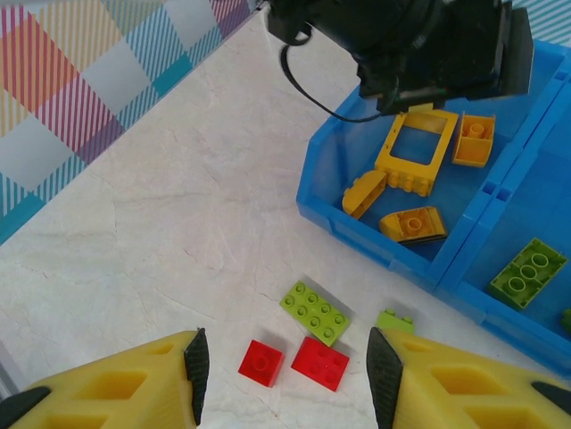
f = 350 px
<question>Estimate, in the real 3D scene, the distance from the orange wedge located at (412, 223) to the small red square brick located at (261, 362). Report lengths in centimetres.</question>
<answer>20.0</answer>
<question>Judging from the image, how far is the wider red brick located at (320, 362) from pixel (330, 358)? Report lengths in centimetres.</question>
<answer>1.0</answer>
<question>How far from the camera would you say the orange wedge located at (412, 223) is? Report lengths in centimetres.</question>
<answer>35.5</answer>
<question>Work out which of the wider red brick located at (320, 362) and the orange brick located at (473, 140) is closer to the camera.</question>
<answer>wider red brick</answer>
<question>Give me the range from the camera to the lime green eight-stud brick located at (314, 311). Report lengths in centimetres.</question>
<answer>33.5</answer>
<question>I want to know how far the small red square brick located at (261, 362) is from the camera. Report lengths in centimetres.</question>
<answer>32.0</answer>
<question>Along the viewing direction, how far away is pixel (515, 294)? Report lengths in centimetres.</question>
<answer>30.5</answer>
